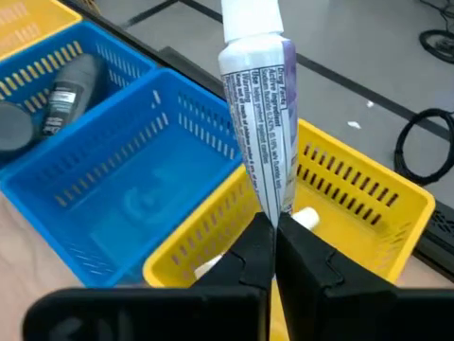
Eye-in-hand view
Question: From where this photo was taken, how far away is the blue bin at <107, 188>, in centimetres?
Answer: It's 26 centimetres away.

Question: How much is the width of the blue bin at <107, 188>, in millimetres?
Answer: Something like 151 millimetres.

